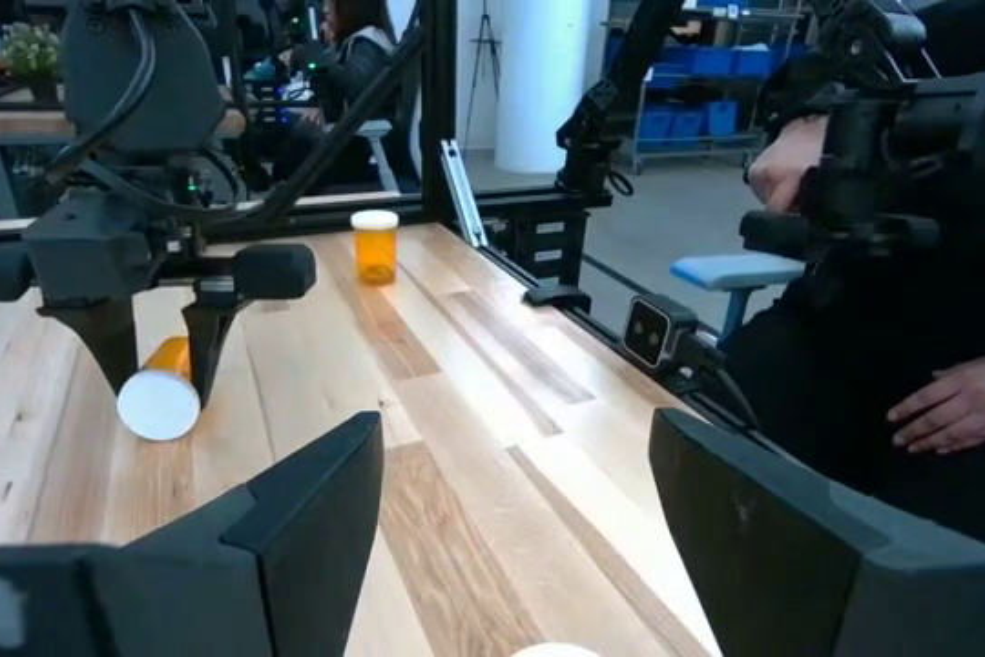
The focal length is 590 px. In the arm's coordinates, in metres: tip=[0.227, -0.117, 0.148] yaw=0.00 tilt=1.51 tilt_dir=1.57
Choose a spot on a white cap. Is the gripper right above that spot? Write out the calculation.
White cap: at (159, 404)
Where the gripper would land: below the image
Error right in the image: about -0.193 m
Error up in the image: about 0.217 m
Image right, in the arm's axes = (cos(yaw), sin(yaw)) = (cos(0.00), sin(0.00)) = (1.000, 0.000)
Image up, in the arm's axes = (-sin(yaw), cos(yaw)) = (0.000, 1.000)
Move = error right * image right + error up * image up = -0.193 * (1.000, 0.000) + 0.217 * (0.000, 1.000) = (-0.193, 0.217) m
New position = tip + move = (0.227, -0.117) + (-0.193, 0.217) = (0.034, 0.100) m
Distance to move = sqrt((-0.193)^2 + 0.217^2) = 0.290 m
Lined up (within 0.02 m)? 0.290 >= 0.02, so no
